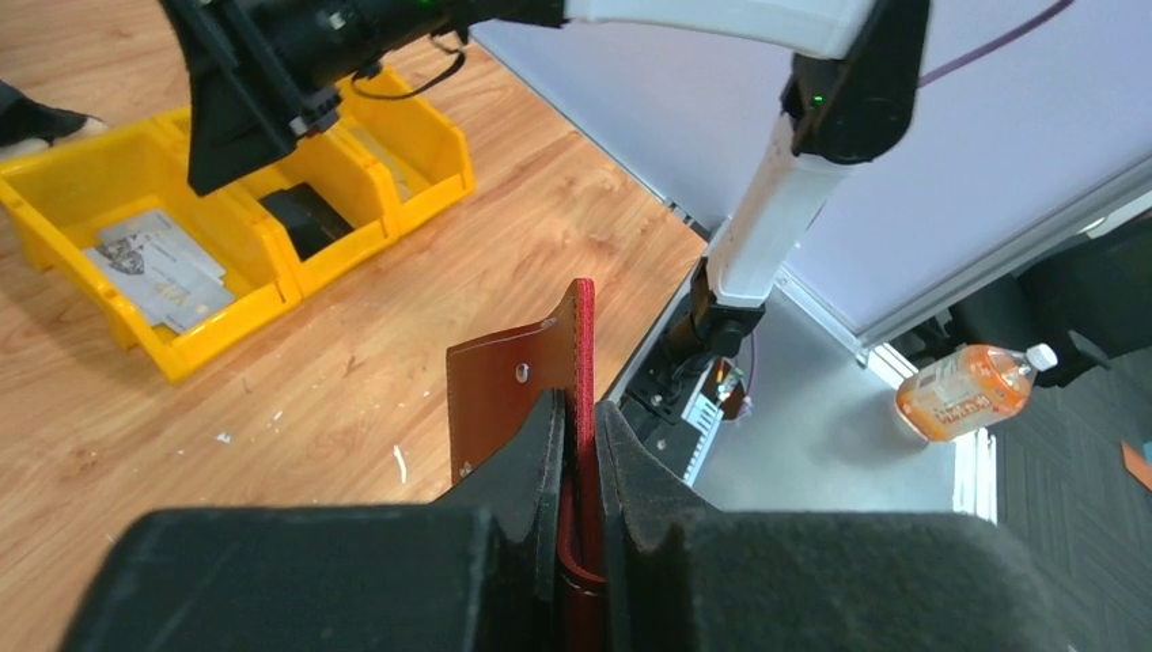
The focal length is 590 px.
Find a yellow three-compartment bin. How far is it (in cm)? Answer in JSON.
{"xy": [405, 139], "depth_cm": 65.8}
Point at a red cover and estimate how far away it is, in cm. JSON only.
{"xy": [493, 393], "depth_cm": 17.6}
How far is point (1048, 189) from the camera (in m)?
0.696
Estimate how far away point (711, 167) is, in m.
0.897
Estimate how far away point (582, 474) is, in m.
0.117
